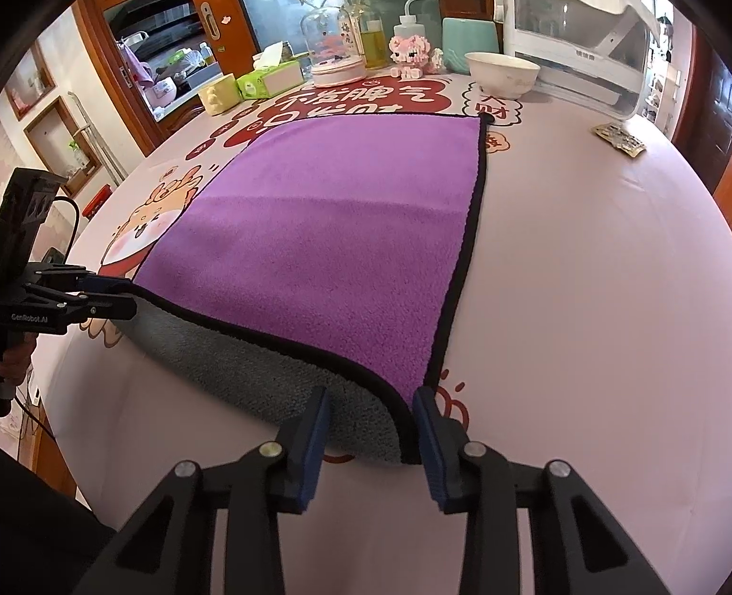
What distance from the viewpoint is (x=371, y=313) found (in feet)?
0.52

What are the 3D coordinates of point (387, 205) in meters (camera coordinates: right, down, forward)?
(0.015, -0.067, 0.204)

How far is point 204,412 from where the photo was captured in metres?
0.15

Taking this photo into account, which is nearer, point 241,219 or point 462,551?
point 462,551

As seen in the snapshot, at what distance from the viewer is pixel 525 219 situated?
0.18m

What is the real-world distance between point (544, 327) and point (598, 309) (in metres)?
0.04

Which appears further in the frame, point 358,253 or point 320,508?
point 358,253

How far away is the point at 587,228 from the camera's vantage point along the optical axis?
171 millimetres

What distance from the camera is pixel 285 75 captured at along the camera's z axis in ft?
1.52

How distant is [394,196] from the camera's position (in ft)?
0.69

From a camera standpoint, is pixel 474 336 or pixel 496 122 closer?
pixel 474 336

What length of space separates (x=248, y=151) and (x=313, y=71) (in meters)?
0.27

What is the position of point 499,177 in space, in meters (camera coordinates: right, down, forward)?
(0.111, -0.103, 0.213)

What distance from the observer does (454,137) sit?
0.25m

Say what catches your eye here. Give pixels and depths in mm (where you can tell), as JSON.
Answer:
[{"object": "pink toy", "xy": [412, 54]}, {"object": "glass dome", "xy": [335, 42]}, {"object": "tissue box", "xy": [269, 80], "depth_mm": 449}, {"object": "white appliance", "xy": [583, 47]}, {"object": "white bowl", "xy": [500, 74]}, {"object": "small packet", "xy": [618, 137]}]

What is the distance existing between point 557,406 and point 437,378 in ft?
0.22

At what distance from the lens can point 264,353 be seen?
0.14m

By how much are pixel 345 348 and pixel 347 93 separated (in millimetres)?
444
